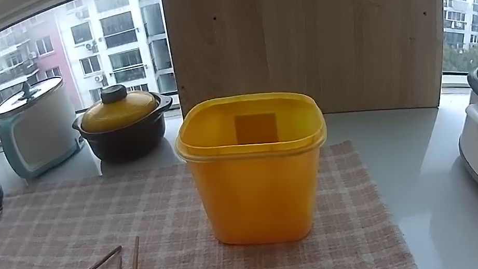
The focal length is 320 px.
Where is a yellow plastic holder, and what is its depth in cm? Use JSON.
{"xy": [250, 150], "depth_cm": 27.4}
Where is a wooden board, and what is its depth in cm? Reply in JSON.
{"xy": [319, 2], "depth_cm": 49.9}
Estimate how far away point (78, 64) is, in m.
0.660
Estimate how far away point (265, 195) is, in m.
0.311
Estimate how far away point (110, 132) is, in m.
0.492
